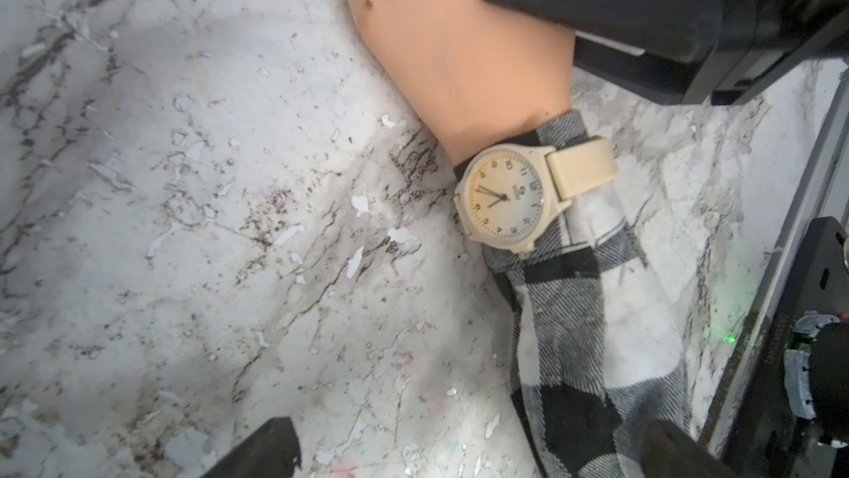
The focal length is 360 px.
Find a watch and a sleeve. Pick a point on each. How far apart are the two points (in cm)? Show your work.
Watch: at (520, 183), depth ≈ 12.5 cm
Sleeve: at (595, 378), depth ≈ 12.7 cm
Difference in the image plane ≈ 6.9 cm
Depth difference = 12.7 − 12.5 = 0.2 cm
Total distance = √(difference in the image plane² + depth difference²) = √(6.9² + 0.2²) = 6.9 cm
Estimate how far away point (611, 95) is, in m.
0.201
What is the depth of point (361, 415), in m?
0.136
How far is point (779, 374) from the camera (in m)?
0.210
